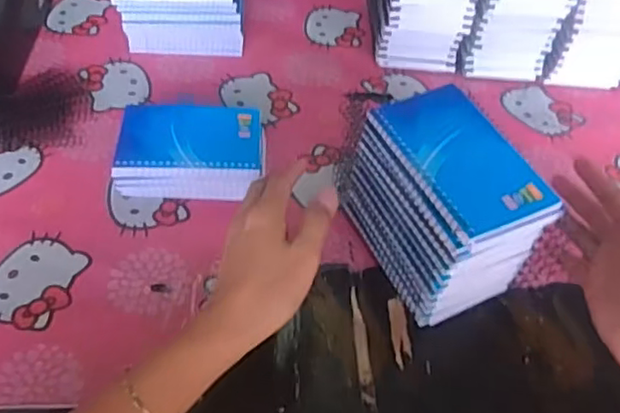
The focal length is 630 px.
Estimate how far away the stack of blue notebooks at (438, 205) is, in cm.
51.2
